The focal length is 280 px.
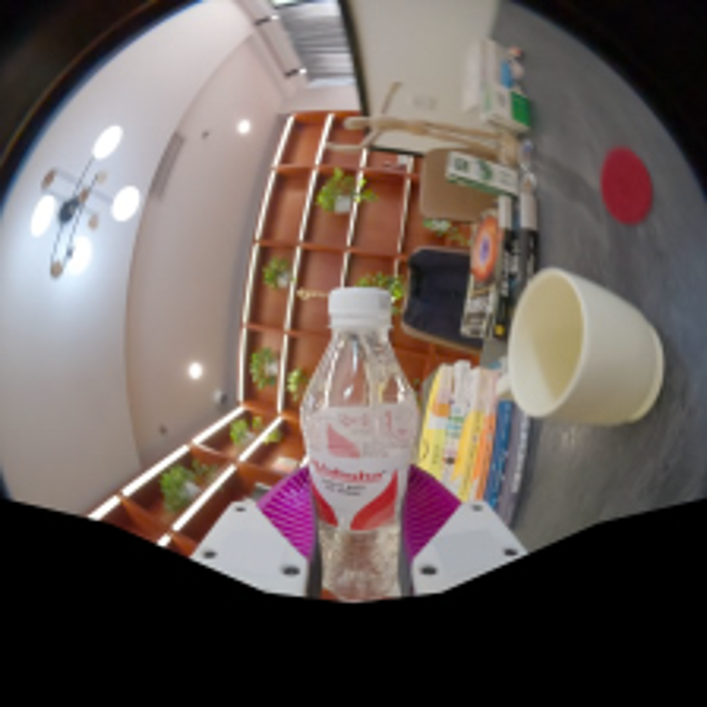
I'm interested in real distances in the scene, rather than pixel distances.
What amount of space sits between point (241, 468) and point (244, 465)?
0.05m

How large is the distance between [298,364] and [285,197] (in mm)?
1664

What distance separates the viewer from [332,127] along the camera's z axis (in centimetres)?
218.3

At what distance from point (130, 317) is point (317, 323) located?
1621mm

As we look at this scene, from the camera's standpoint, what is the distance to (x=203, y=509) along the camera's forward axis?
128.6 cm

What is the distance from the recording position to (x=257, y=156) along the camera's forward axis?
2031mm

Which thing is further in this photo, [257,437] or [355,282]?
[355,282]

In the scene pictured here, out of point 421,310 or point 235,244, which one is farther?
point 235,244

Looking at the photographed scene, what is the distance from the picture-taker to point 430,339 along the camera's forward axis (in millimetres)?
1043

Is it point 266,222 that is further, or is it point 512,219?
point 266,222

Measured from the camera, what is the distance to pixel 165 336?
1633 mm

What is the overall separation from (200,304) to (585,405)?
2338mm

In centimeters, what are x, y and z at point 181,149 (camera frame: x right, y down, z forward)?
(-117.0, -136.8, 115.4)

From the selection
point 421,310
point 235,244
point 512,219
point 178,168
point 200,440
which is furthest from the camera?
point 235,244

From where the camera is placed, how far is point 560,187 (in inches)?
8.81

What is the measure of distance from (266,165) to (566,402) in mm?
3006

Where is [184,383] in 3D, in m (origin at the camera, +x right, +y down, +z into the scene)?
(-1.379, 0.250, 1.922)

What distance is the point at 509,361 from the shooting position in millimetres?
171

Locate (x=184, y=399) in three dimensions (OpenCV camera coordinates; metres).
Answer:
(-1.405, 0.385, 1.944)

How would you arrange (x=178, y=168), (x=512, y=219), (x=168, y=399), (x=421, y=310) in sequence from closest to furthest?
(x=512, y=219) → (x=421, y=310) → (x=178, y=168) → (x=168, y=399)

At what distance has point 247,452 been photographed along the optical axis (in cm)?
193.5

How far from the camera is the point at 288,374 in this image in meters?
2.59

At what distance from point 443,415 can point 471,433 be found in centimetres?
5.9
